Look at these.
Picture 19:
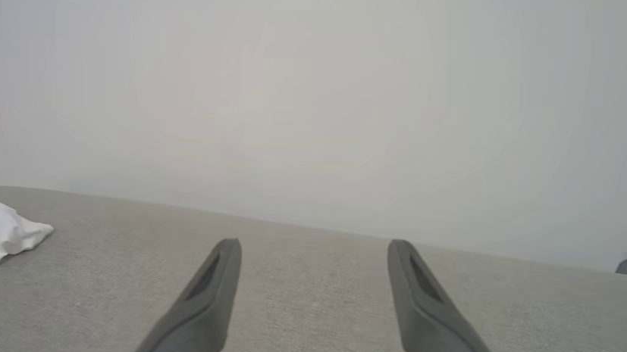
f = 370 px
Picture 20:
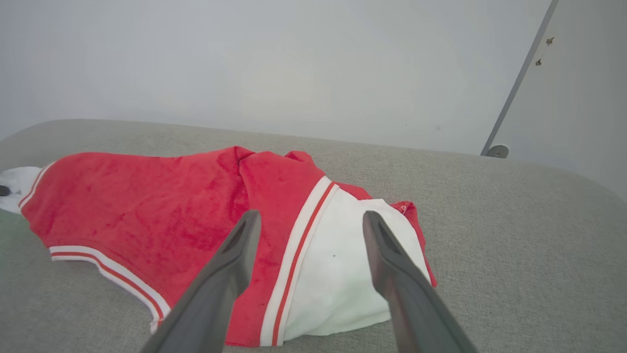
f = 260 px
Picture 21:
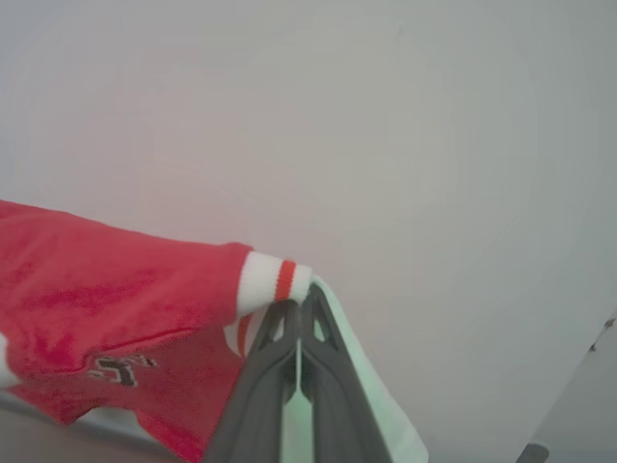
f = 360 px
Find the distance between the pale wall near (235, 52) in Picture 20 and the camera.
Around 494 mm
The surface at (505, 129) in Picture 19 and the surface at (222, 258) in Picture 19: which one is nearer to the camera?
The surface at (222, 258) in Picture 19
